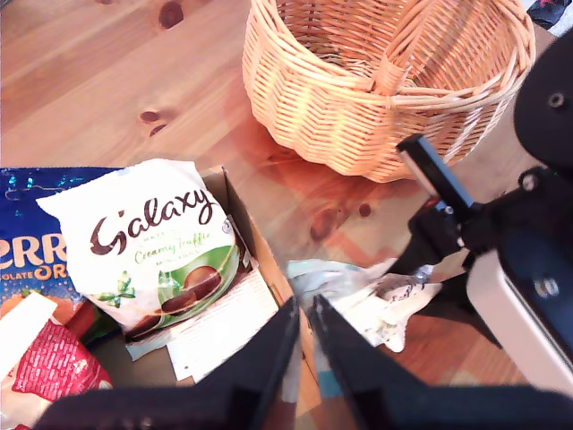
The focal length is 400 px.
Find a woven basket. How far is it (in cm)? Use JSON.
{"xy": [346, 76], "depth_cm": 26.4}
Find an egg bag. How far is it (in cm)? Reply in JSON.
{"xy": [149, 236], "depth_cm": 24.4}
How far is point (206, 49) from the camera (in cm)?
42.5
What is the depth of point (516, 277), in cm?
14.9
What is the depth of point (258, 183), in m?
0.36
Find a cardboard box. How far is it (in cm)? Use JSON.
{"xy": [152, 371], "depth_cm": 28.7}
